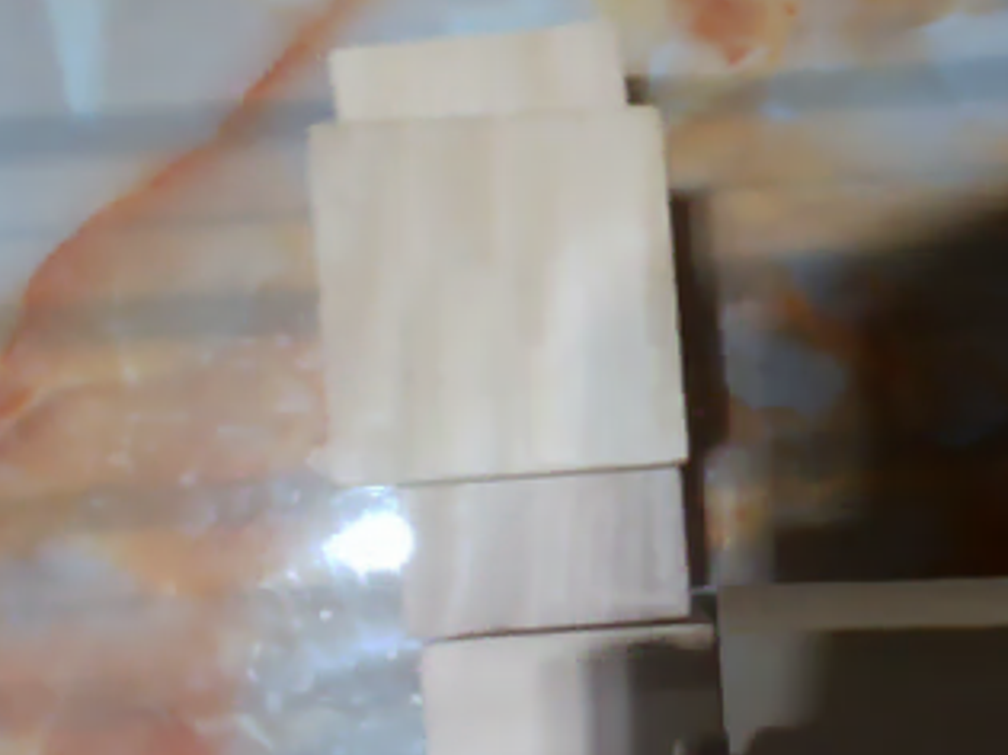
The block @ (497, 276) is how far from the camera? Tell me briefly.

Roughly 23.8 centimeters.

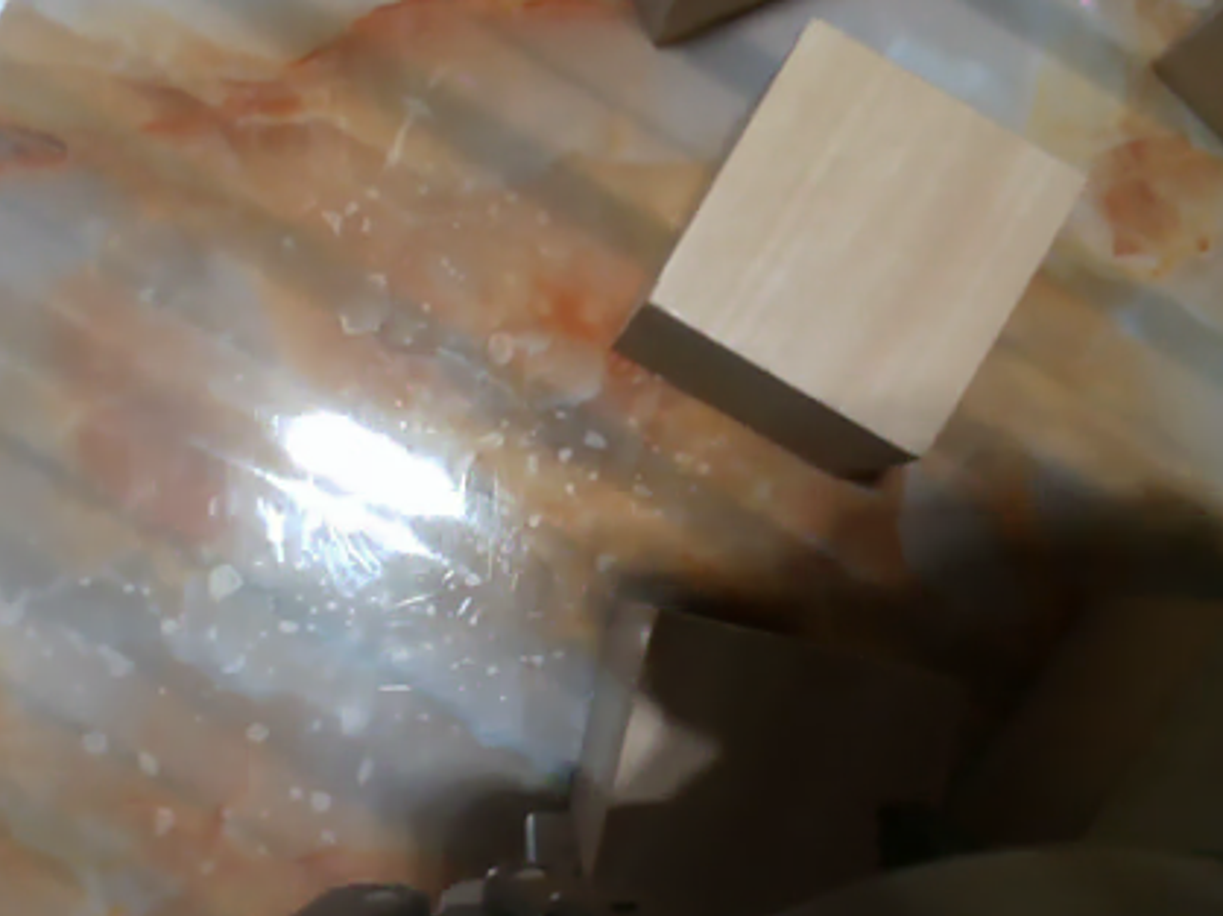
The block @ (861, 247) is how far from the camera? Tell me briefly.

Roughly 24.2 centimeters.

